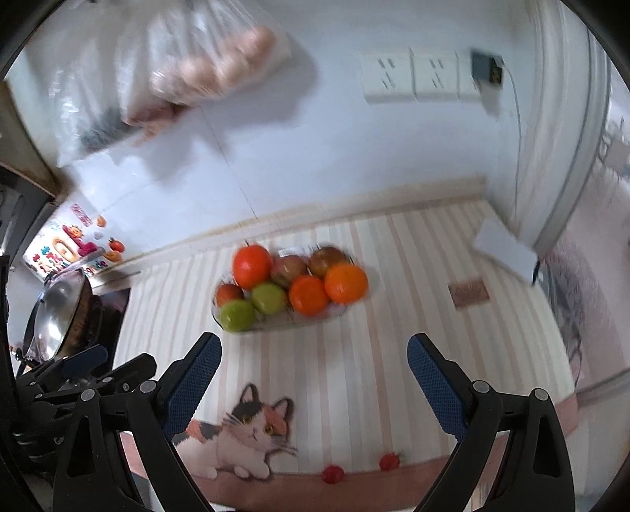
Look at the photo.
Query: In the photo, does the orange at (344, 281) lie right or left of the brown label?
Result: left
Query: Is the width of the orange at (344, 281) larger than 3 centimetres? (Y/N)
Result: Y.
